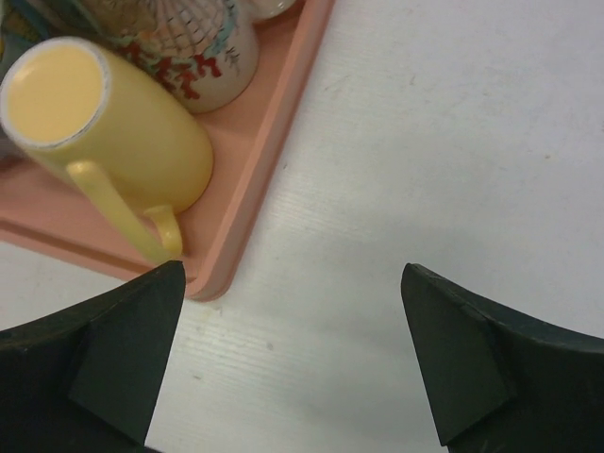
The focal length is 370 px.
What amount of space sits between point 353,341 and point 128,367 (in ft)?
0.596

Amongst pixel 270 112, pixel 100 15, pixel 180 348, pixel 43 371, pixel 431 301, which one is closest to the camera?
pixel 43 371

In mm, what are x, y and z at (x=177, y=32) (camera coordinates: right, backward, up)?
(-64, -193, 101)

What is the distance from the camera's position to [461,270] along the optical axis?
10.08 inches

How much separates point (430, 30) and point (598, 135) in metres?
0.141

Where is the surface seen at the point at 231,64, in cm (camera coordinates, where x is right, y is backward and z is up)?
(-4.4, -23.8, 10.4)

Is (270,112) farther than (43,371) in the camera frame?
Yes

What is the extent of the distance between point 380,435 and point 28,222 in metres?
0.293

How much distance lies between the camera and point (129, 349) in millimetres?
100

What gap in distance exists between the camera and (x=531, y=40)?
0.271 metres

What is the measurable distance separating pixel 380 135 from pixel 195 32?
0.465ft

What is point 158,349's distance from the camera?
0.394ft

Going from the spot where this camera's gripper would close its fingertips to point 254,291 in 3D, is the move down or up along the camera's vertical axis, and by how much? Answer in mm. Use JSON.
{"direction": "down", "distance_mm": 28}

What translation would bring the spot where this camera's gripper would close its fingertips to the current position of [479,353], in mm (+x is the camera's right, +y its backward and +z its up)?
(45, 63, -11)

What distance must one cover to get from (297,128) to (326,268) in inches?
4.15

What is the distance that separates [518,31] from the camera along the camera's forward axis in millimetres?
273

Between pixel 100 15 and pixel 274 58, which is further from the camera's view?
pixel 274 58

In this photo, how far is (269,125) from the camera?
24.2 cm

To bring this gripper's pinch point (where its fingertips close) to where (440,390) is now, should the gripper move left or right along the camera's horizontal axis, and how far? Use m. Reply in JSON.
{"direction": "right", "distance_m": 0.045}

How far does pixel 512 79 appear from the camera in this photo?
0.269m

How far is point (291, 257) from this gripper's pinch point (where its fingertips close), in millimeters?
117

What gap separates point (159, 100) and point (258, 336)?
0.165 metres

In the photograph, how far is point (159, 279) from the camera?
0.122 metres

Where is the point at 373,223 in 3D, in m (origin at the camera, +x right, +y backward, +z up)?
(0.052, -0.264, 0.001)

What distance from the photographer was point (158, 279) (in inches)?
4.78

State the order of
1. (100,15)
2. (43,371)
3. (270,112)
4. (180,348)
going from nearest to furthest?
(43,371) < (100,15) < (270,112) < (180,348)
